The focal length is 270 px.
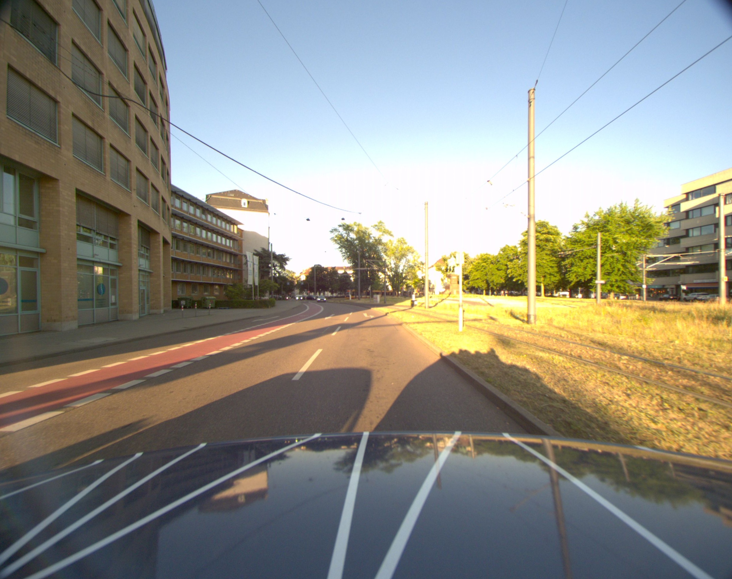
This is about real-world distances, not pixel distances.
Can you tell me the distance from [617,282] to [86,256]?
62548 mm

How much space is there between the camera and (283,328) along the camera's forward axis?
48.9ft

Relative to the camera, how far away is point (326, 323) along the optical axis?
16.9 meters

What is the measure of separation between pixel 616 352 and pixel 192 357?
39.8 ft

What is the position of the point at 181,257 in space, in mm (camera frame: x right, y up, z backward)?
(-26381, 4568, -39034)

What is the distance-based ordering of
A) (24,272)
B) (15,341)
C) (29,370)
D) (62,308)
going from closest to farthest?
1. (29,370)
2. (15,341)
3. (24,272)
4. (62,308)

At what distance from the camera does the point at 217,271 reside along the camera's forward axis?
1894 inches

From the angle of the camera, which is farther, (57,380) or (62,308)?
(62,308)

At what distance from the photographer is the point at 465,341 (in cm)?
907

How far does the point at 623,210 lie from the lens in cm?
4327

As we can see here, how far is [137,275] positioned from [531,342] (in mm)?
23001

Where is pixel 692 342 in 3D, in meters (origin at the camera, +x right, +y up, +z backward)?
(10.57, -1.70, -8.72)

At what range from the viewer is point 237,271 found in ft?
182

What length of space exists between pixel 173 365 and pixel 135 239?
16081 mm

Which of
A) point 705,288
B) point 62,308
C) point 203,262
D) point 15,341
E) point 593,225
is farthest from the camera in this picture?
point 705,288

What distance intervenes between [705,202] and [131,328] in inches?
3681

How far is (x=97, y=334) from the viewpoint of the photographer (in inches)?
475

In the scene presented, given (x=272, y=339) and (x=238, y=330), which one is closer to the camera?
(x=272, y=339)

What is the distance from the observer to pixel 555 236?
54.7 metres

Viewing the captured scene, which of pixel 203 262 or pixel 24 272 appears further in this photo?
pixel 203 262

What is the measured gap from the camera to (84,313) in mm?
14432

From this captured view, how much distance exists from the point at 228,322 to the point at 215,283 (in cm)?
3367

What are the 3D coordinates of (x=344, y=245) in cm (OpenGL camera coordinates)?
(-518, 1063, -6686)
